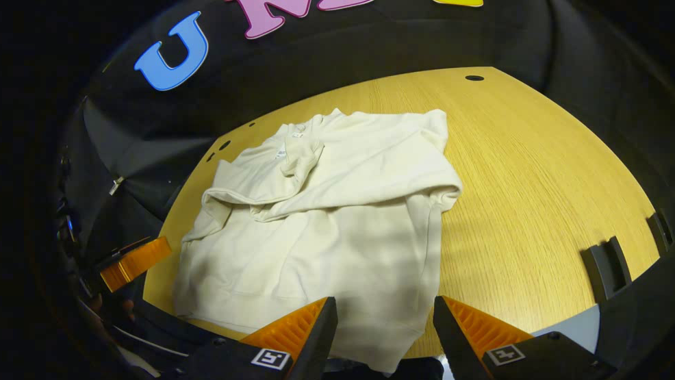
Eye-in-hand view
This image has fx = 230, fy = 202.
**The spot at (230,206) is how far from the camera? Roughly is fine.**
The spot at (230,206) sits about 0.38 metres away.

**From where this photo was taken, how far away is the garment located at (320,231)? Roughly is fine.**
0.27 metres or so.

**Which lies at a shorter distance from the camera: the spot at (357,182) or the spot at (445,47)?**
The spot at (357,182) is nearer.

**Find the real distance, not the image one, between the spot at (445,47) and the garment located at (320,231). Roughly is fine.**
It's about 0.72 metres.

**What's the z-distance of the spot at (508,261) from the camera? Roughly is fine.**
Estimated at 0.16 metres.

**How far is the spot at (453,93) from where the picture was taken? Roughly is fine.**
The spot at (453,93) sits about 0.44 metres away.

**whats closer to the camera the spot at (386,325) or the spot at (374,113)**
The spot at (386,325) is closest.

